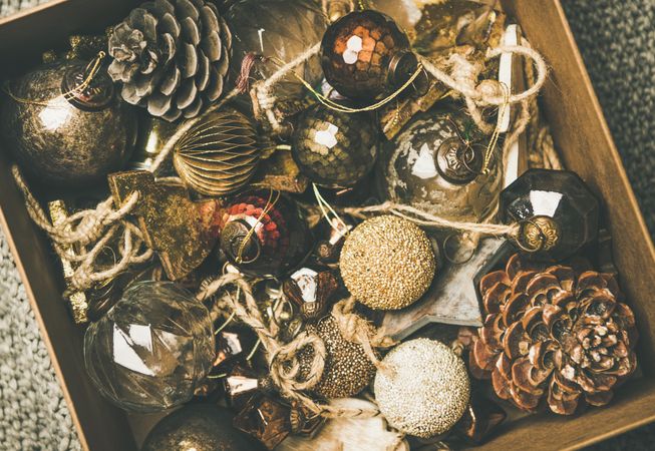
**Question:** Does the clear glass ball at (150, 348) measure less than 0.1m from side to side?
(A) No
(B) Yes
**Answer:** B

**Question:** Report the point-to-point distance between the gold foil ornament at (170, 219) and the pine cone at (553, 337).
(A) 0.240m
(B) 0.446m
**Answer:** A

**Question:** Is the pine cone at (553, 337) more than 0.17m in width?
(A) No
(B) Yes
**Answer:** A

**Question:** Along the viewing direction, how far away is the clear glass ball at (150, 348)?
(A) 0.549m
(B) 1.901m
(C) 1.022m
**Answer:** A

